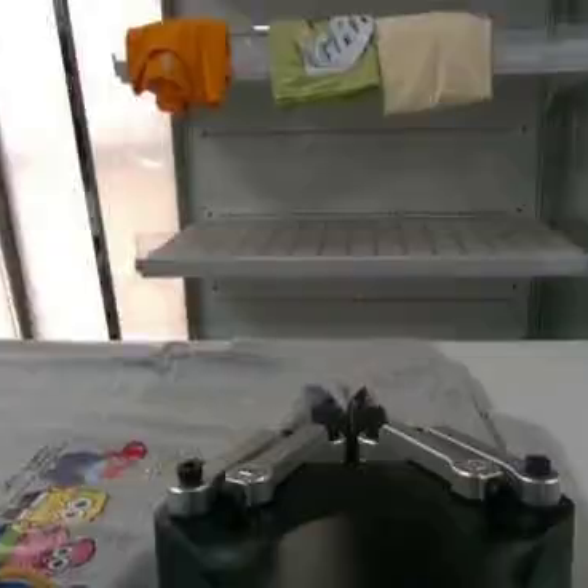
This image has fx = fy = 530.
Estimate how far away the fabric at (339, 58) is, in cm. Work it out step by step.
True size ≈ 18.5 cm
Opposite edges: (270, 64), (377, 56)
Size in pixels = √((377 - 270)² + (64 - 56)²) = 107 px
Depth = focal length · true size / size in pixels = 530 · 18.5 / 107 = 91.6 cm
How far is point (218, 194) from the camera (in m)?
1.369
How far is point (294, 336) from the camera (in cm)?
144.8
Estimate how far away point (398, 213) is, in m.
1.356
